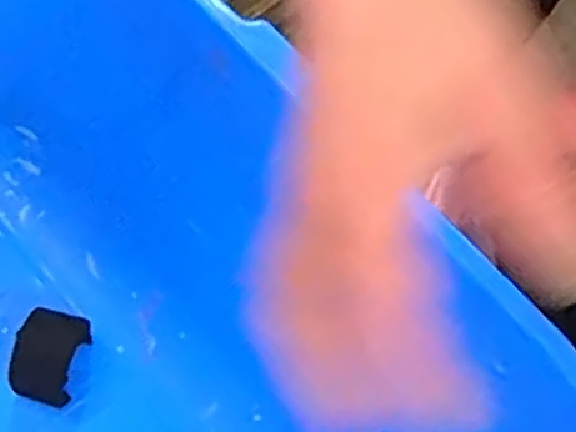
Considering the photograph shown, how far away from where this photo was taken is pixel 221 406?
0.468m

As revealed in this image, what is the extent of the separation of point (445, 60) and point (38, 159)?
13.67 inches

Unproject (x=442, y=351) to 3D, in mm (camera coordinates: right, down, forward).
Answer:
(41, 37, 231)

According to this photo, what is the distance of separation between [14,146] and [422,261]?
35.2cm

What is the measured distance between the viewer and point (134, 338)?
480 mm

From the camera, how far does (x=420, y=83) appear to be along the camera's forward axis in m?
0.228

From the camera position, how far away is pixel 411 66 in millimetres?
229

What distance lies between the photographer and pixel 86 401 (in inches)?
18.37

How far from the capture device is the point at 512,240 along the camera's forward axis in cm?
22.8

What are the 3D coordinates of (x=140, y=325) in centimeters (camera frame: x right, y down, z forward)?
(-8.5, 6.3, 48.3)

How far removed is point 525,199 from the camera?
0.224m

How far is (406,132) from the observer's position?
22.8cm

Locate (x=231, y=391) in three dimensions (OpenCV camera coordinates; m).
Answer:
(-0.031, 0.098, 0.469)

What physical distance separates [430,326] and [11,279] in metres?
0.332

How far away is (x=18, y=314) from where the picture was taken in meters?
0.486
